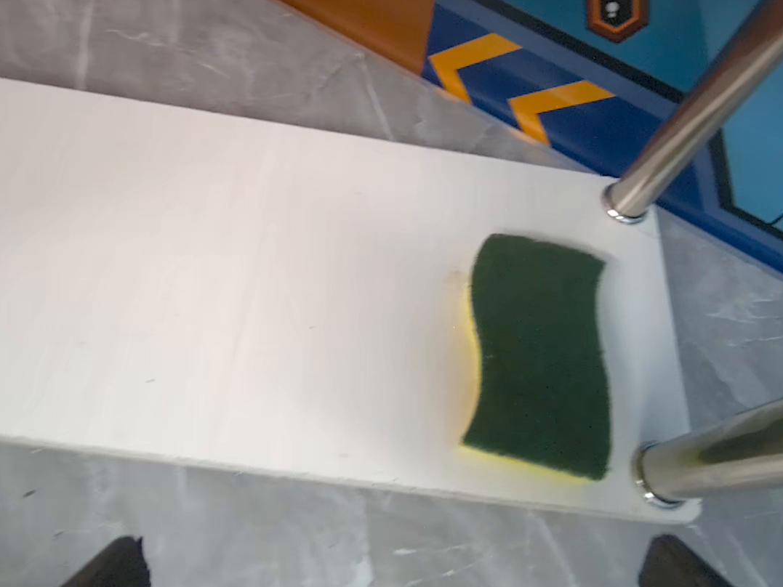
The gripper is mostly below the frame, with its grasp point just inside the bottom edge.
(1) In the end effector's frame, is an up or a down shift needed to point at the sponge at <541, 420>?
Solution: Down
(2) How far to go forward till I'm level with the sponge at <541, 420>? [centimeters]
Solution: 11.8 cm
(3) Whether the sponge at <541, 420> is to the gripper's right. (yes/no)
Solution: Yes
